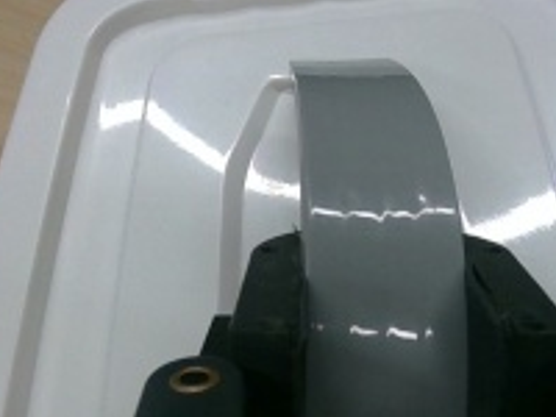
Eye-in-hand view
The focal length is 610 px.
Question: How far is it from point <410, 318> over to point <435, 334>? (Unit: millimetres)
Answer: 4 mm

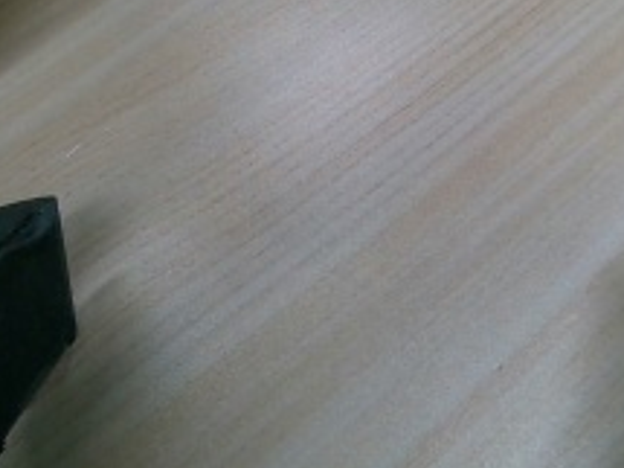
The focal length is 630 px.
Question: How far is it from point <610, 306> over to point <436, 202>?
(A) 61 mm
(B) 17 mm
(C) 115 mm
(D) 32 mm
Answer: (D) 32 mm

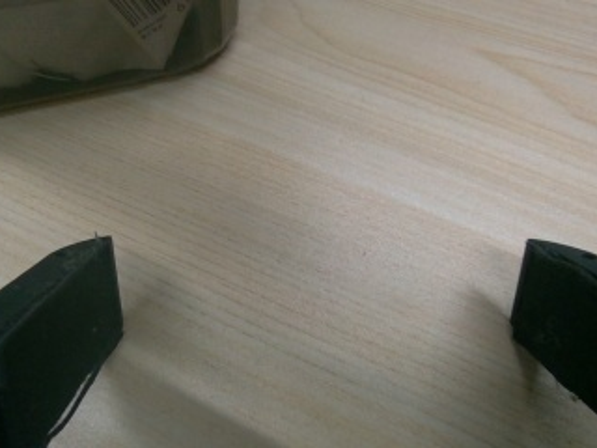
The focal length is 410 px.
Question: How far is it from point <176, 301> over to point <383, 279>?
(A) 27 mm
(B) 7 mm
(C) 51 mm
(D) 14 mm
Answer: (C) 51 mm

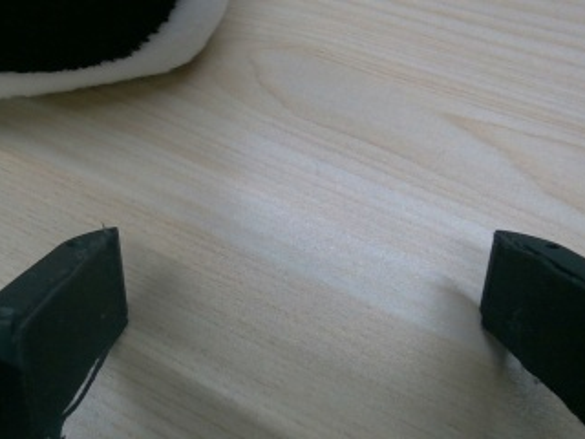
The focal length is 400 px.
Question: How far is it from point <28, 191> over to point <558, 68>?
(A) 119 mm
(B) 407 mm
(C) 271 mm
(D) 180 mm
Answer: (D) 180 mm

